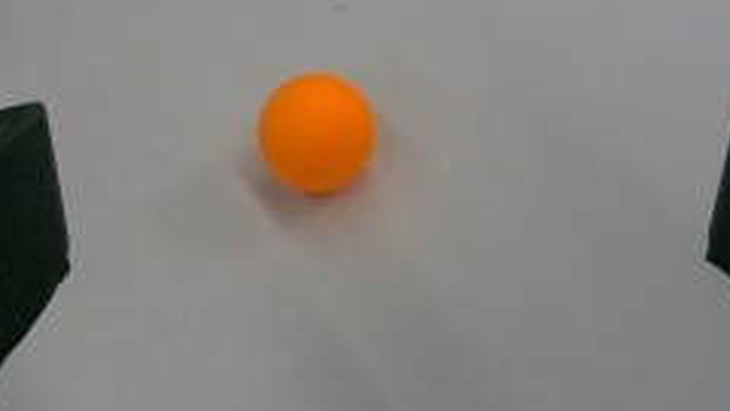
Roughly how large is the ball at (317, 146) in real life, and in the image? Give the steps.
Actual size ≈ 3.9 cm
Endpoints: (317, 74), (317, 193)
Size in pixels = 193 - 74 = 119 px
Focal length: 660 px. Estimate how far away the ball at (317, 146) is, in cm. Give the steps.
Distance from the camera = focal length × actual size / size in pixels = 660 × 3.9 / 119 = 21.6 cm
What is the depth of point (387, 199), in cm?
23.1
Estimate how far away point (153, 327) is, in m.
0.202
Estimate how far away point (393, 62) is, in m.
0.276
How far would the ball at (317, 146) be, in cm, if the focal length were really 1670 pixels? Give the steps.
Distance from the camera = focal length × actual size / size in pixels = 1670 × 3.9 / 119 = 54.7 cm
